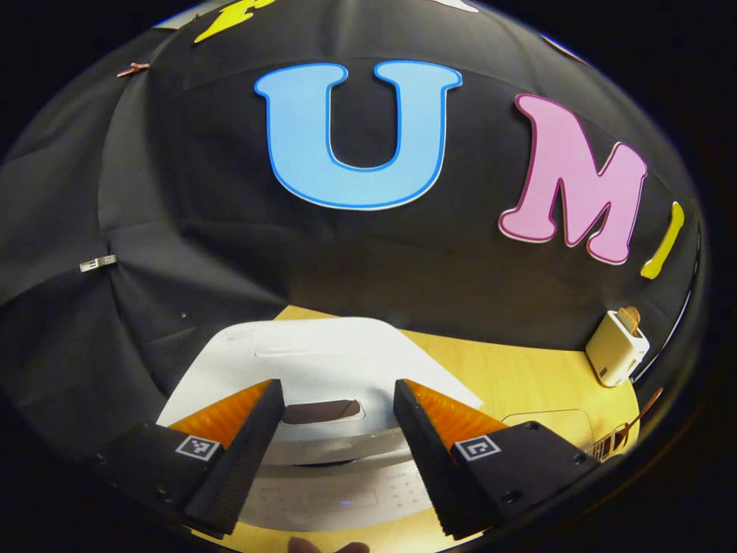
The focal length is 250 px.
Q: How much distance separates the camera from the spot at column 451, row 322? In millimeters, please. Answer in JSON.
A: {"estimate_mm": 523}
Q: How much distance separates the camera from the spot at column 507, row 183? In millimeters, please. Answer in JSON.
A: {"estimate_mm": 310}
Q: How much distance separates the camera from the spot at column 411, row 192? In millimeters, please. Answer in JSON.
A: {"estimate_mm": 350}
Q: How much distance separates the camera from the spot at column 449, row 354? In millimeters, please. Answer in JSON.
A: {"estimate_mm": 536}
Q: How much distance separates the camera from the spot at column 351, row 139? In millimeters, please. Answer in JSON.
A: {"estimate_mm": 317}
